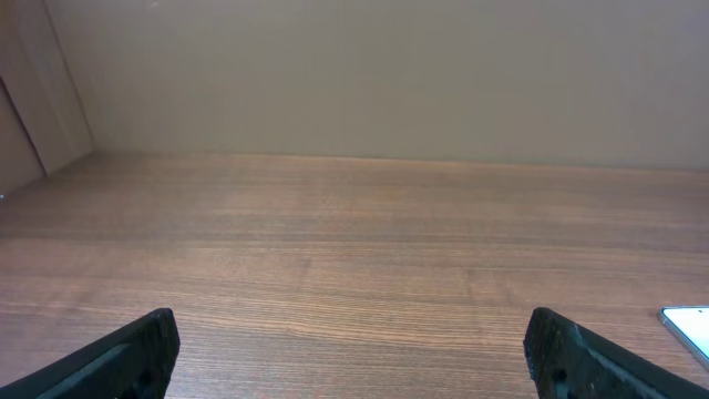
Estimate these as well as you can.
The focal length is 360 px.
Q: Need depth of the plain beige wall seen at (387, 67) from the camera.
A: 55.7 centimetres
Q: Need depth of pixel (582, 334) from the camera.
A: 7.5 centimetres
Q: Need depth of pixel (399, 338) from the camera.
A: 30.0 centimetres
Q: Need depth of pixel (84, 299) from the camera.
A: 34.0 centimetres
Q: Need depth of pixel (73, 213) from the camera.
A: 47.9 centimetres
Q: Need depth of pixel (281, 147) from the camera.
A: 64.2 centimetres
